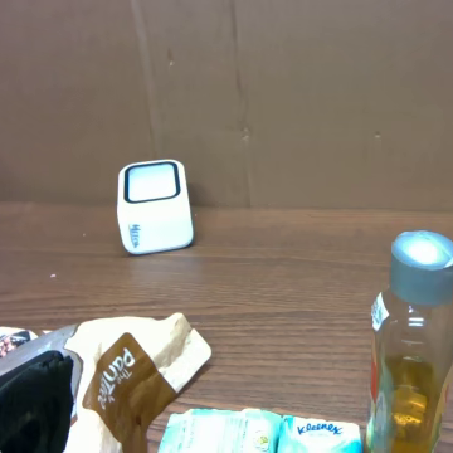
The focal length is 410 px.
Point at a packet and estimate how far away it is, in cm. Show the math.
Location: (308, 434)
Endpoints: (279, 434), (359, 434)
Size in pixels = 359 - 279 = 80 px
Actual size ≈ 5.0 cm
Distance from the camera = focal length × actual size / size in pixels = 410 × 5.0 / 80 = 25.6 cm
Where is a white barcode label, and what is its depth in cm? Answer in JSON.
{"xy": [379, 307], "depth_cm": 20.8}
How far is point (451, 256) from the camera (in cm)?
18.5
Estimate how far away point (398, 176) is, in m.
0.59
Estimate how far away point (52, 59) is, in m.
0.61
